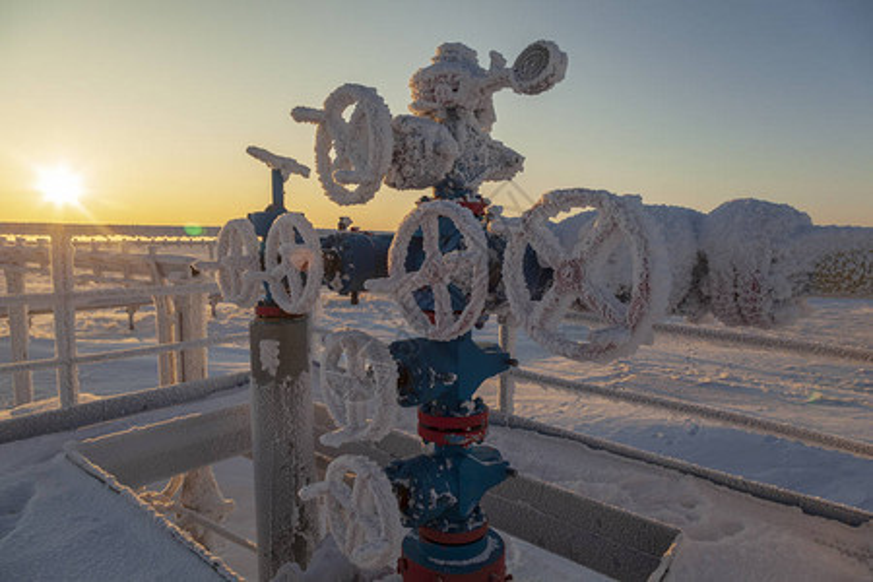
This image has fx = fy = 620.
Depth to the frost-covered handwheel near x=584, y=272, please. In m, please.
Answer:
I'd estimate 1.462 metres.
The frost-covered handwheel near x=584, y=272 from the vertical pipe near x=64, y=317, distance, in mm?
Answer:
It comes to 3982 millimetres.
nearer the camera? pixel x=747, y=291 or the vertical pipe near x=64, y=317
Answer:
Pixel x=747, y=291, I think.
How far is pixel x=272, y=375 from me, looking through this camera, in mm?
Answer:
The depth is 3505 millimetres.
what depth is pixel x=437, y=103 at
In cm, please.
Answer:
I'd say 243.2 centimetres.
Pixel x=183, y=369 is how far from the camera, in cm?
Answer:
Roughly 596.4 centimetres.
